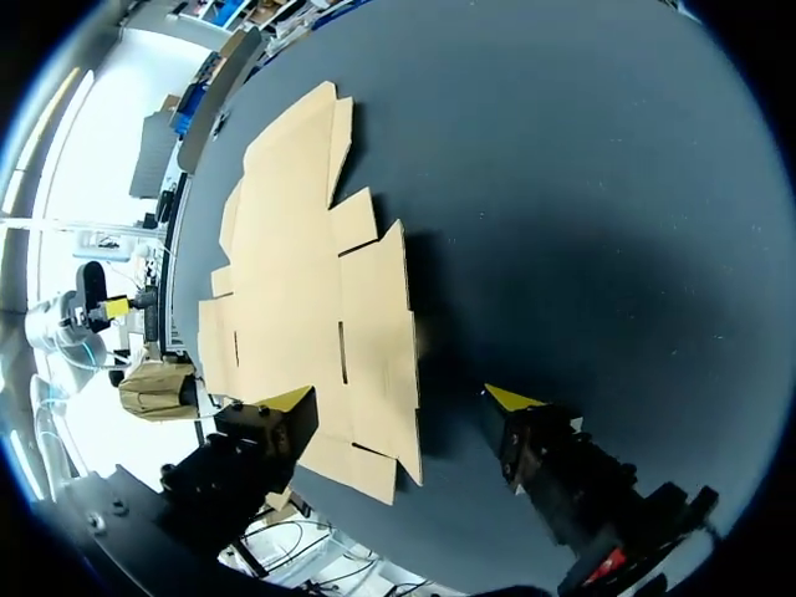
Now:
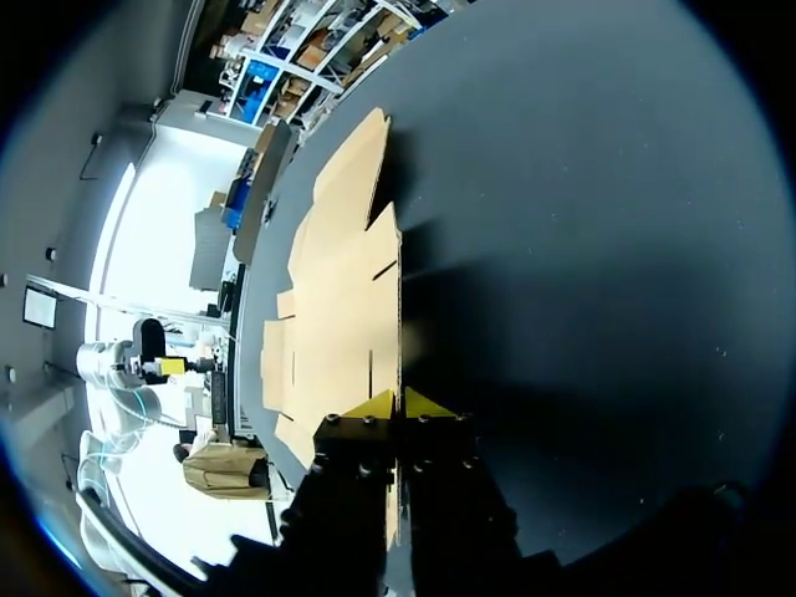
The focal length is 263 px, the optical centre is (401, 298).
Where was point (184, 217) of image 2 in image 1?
[133, 123]
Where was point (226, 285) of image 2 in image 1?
[166, 194]
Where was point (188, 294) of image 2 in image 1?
[126, 202]
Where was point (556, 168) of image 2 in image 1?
[494, 174]
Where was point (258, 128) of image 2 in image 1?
[228, 32]
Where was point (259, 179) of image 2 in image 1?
[216, 85]
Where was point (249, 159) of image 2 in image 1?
[210, 63]
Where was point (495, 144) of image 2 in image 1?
[447, 130]
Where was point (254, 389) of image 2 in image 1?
[188, 308]
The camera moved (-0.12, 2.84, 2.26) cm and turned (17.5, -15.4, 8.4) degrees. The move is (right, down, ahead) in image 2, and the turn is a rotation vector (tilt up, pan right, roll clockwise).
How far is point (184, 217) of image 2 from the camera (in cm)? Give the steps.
Match in image 1: (133, 123)
Lens distortion: too large to triangulate
Depth by eye: about 232.0 cm
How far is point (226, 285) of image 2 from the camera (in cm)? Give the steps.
Match in image 1: (166, 194)
Lens distortion: too large to triangulate
Depth by eye: about 121.2 cm
